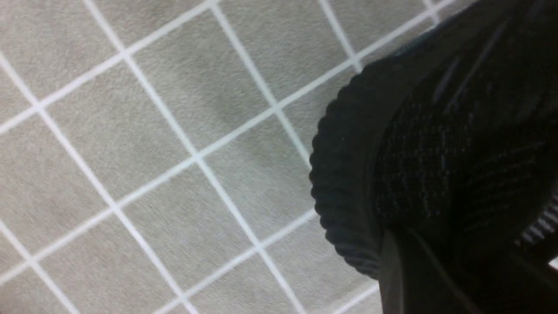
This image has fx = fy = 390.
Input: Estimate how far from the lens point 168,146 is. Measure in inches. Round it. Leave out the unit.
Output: 7
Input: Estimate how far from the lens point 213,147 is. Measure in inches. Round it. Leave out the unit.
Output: 7
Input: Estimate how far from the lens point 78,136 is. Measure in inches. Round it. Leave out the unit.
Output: 6
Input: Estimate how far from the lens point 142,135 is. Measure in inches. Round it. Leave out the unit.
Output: 6
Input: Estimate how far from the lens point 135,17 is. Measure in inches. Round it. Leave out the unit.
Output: 6
